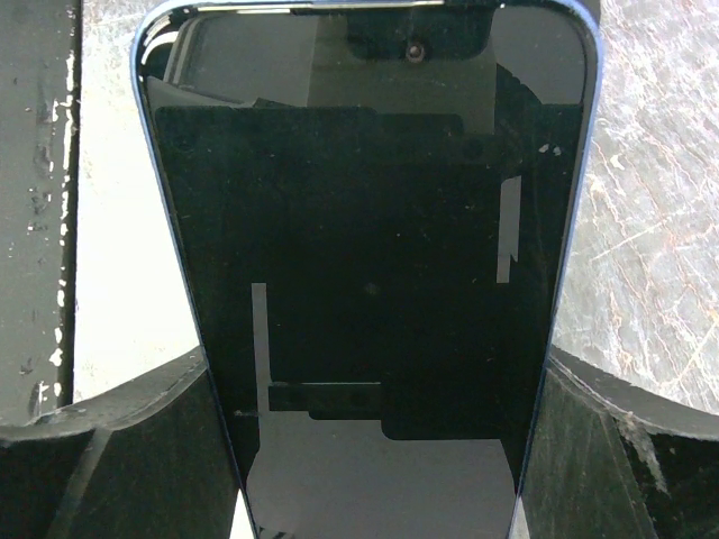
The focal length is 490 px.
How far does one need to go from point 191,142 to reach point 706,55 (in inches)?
16.97

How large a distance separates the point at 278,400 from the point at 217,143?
5.3 centimetres

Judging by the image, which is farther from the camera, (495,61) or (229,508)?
(229,508)

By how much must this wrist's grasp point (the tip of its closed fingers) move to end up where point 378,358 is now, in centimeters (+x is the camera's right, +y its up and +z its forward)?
(-0.2, 0.0, -5.4)

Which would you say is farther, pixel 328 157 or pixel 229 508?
pixel 229 508

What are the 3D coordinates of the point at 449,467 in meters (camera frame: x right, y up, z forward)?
(0.021, -0.045, 0.109)

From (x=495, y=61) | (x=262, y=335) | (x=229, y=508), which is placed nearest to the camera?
(x=495, y=61)

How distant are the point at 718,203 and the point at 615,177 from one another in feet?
0.25

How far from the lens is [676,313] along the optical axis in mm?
302

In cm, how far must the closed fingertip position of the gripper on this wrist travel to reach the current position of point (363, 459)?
4.8

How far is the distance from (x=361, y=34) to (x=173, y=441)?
0.07 meters

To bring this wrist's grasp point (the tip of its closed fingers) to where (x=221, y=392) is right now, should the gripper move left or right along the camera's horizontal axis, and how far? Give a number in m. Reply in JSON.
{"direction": "left", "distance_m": 0.036}

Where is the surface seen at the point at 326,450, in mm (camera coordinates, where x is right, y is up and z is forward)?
(-7, -40, 108)

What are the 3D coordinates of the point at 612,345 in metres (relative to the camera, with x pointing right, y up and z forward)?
(0.158, -0.047, 0.294)

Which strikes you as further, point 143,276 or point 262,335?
point 143,276

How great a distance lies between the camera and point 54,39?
323mm

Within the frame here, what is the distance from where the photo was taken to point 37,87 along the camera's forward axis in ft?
1.03

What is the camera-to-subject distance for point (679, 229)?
31.8 cm

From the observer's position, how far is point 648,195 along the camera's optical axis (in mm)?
323

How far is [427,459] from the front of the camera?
10.8 centimetres

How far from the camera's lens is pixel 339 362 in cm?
9.6

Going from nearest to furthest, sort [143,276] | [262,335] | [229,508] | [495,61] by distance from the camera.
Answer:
1. [495,61]
2. [262,335]
3. [229,508]
4. [143,276]

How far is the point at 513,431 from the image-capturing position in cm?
10.3

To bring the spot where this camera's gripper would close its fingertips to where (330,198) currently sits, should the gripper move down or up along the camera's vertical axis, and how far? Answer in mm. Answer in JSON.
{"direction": "up", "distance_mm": 29}

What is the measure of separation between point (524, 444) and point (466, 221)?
0.183 feet

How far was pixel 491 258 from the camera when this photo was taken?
0.08 metres
